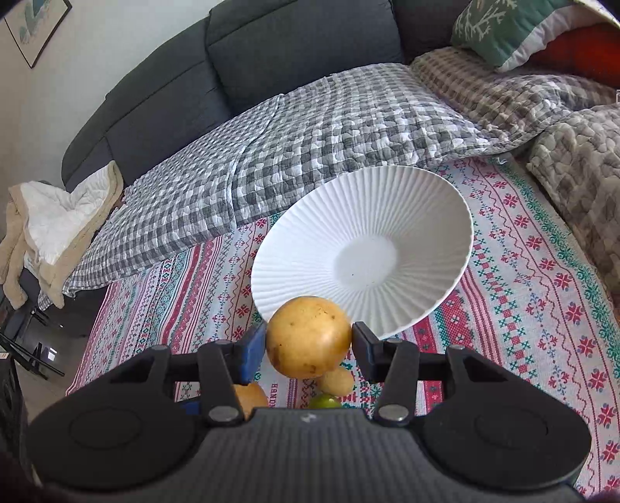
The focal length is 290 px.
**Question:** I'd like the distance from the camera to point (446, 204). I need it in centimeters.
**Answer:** About 23.3 cm

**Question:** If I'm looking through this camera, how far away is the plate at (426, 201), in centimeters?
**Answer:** About 25.5 cm

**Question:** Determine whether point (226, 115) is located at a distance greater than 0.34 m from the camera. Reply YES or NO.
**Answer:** YES

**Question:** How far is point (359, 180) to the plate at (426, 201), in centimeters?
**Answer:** About 8.9 cm

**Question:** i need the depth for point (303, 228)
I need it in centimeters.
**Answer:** About 32.1 cm

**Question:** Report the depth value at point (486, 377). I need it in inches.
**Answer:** About 2.7 in

